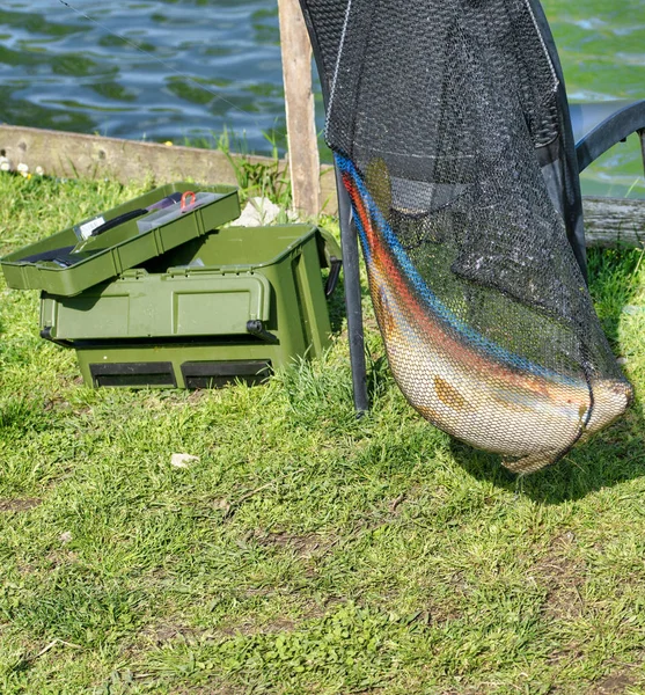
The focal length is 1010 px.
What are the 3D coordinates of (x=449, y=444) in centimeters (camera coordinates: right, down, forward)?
(47, 35, 369)

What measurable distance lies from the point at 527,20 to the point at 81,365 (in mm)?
2607

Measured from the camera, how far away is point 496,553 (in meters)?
3.20

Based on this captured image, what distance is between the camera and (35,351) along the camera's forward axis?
4.82 m

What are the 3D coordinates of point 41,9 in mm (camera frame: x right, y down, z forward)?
(-3602, -4321, 12930)

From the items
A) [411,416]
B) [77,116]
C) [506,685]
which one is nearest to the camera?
[506,685]

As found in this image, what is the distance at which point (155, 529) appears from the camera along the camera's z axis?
3.50 metres

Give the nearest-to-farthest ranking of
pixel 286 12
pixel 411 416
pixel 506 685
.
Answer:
pixel 506 685 → pixel 411 416 → pixel 286 12

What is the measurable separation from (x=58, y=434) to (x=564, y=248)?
231cm

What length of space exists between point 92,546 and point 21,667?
0.56m

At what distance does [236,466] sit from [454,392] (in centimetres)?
130

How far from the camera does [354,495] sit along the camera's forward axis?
3.55m

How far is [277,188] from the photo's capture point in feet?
20.2

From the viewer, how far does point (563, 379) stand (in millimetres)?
2707

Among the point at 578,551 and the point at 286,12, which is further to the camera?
the point at 286,12

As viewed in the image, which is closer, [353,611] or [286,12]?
[353,611]

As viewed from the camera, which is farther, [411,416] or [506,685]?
[411,416]

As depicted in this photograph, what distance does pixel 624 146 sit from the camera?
864 centimetres

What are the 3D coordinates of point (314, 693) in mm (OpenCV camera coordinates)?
(-22, 945, 2762)

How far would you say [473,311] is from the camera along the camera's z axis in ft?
9.14

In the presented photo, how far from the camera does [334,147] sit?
2967mm

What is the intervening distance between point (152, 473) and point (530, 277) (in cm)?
173

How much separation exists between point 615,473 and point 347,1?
1.81 metres
